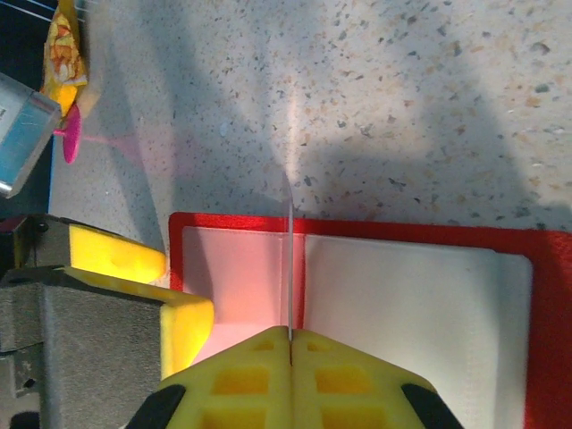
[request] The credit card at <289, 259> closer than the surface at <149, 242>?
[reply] Yes.
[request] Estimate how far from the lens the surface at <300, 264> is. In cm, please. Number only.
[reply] 13.6
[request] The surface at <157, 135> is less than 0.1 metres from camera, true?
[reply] No.
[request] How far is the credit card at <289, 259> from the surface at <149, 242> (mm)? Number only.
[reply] 159
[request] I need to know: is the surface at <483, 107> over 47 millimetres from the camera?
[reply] Yes.
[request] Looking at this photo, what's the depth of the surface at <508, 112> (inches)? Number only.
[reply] 3.7
